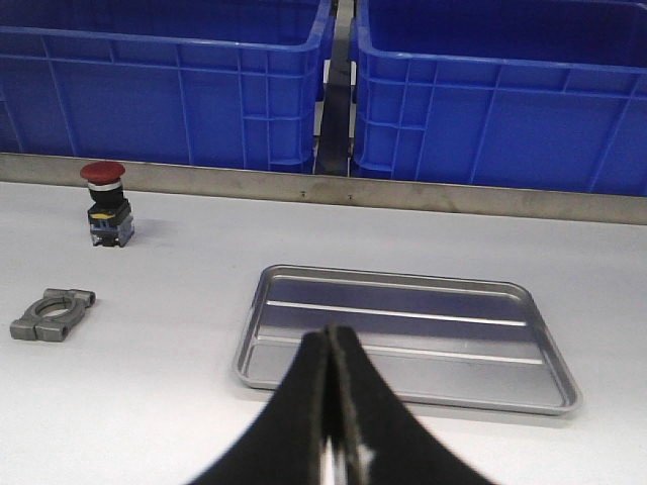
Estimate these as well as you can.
<question>the tray at column 450, row 343 less than 600 mm from the end effector fingertips
Return a boolean.</question>
<answer>true</answer>
<question>Is the clamp at column 36, row 325 to your left, gripper-wise? Return a boolean.</question>
<answer>true</answer>
<question>What is the remaining forward travel for the fingers to reach the clamp at column 36, row 325, in millimeters?</question>
<answer>214 mm</answer>
